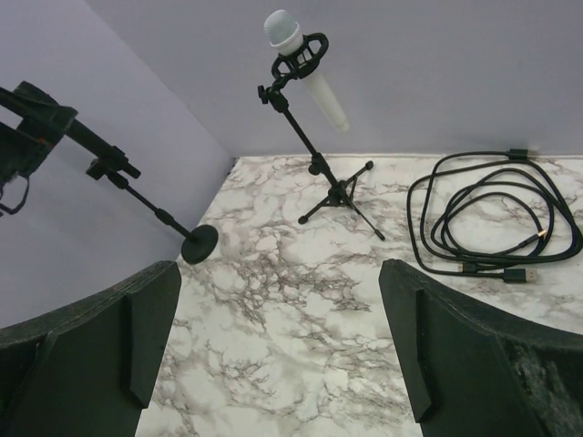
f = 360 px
<question>Does the round-base stand at (197, 248) appear somewhere other than left of the photo's centre?</question>
<answer>no</answer>
<question>Should a centred tool travel away from or towards the left side of the frame to grab the round-base stand at (197, 248)?</question>
<answer>towards</answer>
